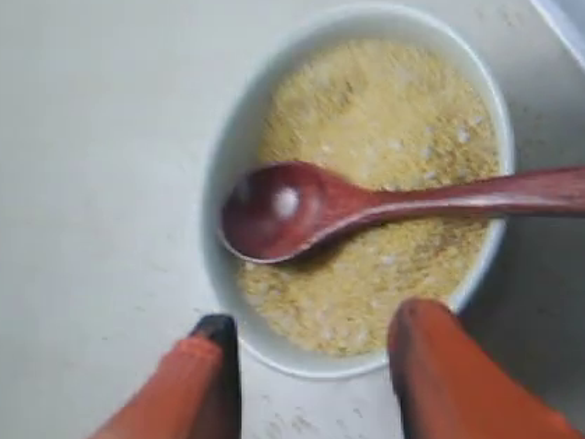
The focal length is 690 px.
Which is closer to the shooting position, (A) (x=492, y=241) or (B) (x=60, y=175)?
(A) (x=492, y=241)

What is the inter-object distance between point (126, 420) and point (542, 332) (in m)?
0.178

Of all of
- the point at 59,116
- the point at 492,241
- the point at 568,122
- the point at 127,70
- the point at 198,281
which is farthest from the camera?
the point at 59,116

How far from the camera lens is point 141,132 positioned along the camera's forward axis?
1.292 feet

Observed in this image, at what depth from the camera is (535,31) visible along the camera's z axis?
0.841 feet

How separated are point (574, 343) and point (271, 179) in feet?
0.388

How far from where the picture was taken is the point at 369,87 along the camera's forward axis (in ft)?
0.793

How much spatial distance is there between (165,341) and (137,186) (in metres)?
0.092

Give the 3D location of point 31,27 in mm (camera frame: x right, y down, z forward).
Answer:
(-192, -141, 507)

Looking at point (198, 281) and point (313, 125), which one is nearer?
point (313, 125)

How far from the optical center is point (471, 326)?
246mm

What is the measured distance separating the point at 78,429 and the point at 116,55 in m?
0.219

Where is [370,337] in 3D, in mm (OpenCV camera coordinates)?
(24, 36, 215)

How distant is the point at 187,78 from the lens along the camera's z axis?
0.379 m

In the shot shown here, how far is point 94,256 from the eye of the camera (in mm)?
393

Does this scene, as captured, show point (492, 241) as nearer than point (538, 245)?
Yes

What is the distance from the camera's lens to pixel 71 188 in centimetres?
42.4

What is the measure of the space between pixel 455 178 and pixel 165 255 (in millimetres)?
192

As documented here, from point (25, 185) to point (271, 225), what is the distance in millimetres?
266

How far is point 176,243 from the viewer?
353 millimetres

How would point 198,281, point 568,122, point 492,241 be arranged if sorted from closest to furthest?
point 492,241, point 568,122, point 198,281

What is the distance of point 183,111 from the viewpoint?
0.375 meters

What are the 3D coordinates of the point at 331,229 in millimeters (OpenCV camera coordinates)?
(13, 3, 231)
